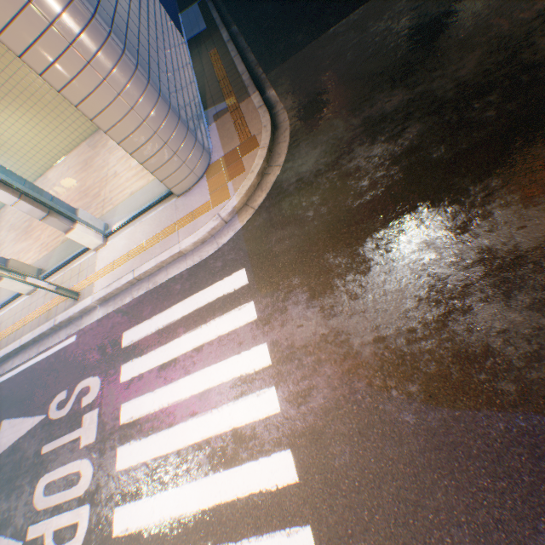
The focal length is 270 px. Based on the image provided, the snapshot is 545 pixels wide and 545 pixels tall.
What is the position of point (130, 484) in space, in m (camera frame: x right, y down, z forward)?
(-2.27, 3.38, 4.36)

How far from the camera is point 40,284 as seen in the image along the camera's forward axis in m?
6.22

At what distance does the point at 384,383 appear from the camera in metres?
3.37

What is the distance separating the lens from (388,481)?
297cm

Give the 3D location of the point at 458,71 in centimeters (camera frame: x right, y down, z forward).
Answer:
(329, -355, 482)

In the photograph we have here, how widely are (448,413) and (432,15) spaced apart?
24.9 ft

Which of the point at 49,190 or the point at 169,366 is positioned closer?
the point at 169,366

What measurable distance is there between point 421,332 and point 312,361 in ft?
4.78

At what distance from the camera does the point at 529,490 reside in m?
2.51

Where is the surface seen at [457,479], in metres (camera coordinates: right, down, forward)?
(1.86, 2.08, 2.74)

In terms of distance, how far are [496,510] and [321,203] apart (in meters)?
4.42

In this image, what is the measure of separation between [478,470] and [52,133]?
642 inches

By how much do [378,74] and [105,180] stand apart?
879 centimetres

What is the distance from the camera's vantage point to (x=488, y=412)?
2.84 m

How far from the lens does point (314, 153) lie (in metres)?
5.59

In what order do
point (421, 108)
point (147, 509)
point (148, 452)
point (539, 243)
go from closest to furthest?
point (539, 243), point (147, 509), point (148, 452), point (421, 108)

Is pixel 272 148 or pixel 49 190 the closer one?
pixel 272 148

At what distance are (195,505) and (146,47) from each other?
29.0 feet

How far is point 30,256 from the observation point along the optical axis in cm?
952

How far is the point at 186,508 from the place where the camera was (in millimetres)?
3807

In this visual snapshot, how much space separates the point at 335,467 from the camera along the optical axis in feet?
10.6

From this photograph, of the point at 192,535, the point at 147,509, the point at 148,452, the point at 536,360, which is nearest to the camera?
the point at 536,360

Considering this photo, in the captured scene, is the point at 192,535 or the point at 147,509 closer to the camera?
the point at 192,535
